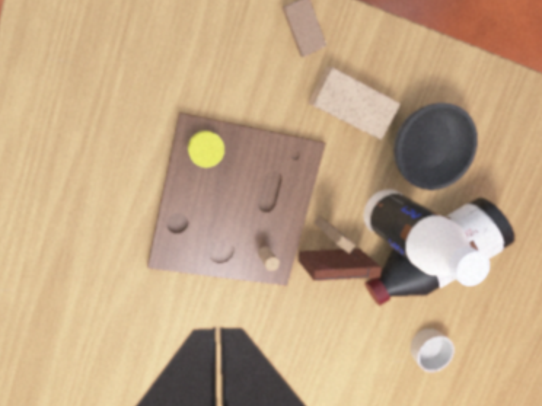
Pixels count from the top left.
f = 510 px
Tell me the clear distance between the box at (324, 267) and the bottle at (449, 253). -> 0.023 m
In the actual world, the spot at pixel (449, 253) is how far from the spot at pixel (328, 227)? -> 0.123 m
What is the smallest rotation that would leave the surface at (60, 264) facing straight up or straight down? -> 0 degrees
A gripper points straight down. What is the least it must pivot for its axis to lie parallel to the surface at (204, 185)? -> 90 degrees
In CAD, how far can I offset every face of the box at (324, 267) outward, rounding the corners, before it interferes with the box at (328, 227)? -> 0.022 m
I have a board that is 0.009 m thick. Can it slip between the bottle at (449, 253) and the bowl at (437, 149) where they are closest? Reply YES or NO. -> YES
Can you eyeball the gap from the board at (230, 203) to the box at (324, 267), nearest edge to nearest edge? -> 0.005 m
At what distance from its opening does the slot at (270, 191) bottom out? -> 0.006 m
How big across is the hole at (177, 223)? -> 0.022 m
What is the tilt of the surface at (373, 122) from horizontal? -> 1 degree
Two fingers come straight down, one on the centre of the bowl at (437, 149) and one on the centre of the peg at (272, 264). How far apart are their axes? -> 0.211 m
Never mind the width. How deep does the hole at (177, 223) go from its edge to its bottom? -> 0.006 m
